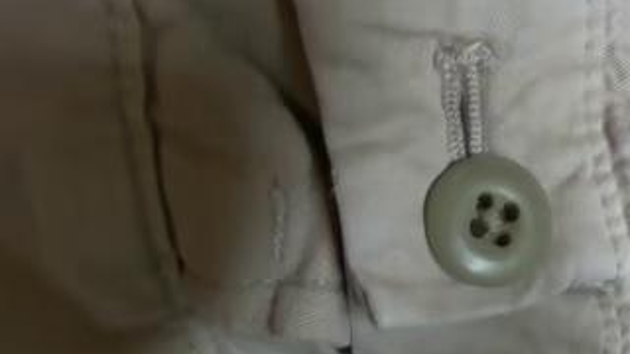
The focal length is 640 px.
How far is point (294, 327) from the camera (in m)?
0.088
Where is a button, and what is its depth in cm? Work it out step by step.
Pixel: (485, 213)
Opposite edges: (487, 154), (487, 286)
Size in the image = 286 - 154 = 132 px
Physical size ≈ 1.7 cm
Distance from the camera = focal length * physical size / size in the image = 640 * 1.7 / 132 = 8.2 cm
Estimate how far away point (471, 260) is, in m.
0.085
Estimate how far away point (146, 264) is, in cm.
8.6
